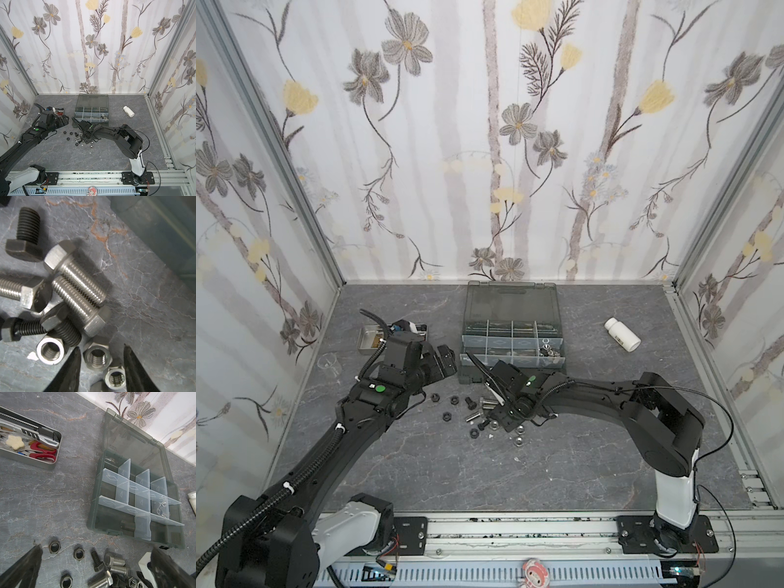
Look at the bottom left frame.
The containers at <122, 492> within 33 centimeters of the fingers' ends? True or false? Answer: true
